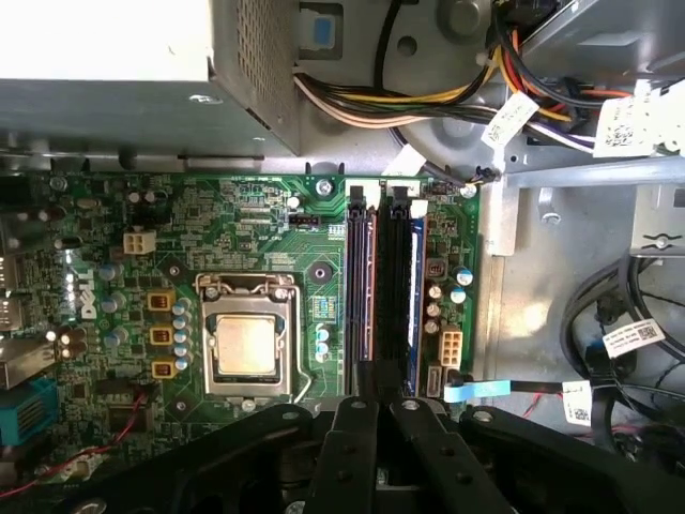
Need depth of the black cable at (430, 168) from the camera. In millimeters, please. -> 208 millimetres
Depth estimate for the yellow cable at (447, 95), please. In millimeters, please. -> 205 millimetres
